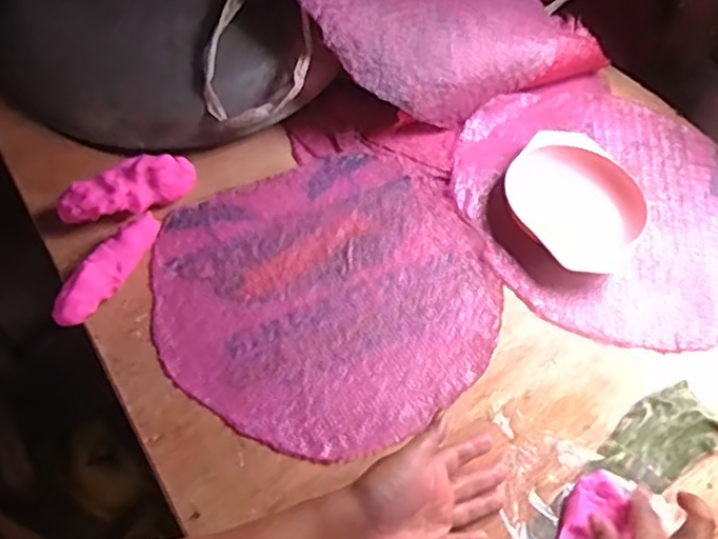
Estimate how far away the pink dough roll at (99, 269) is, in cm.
62.1
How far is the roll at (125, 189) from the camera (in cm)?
67.3
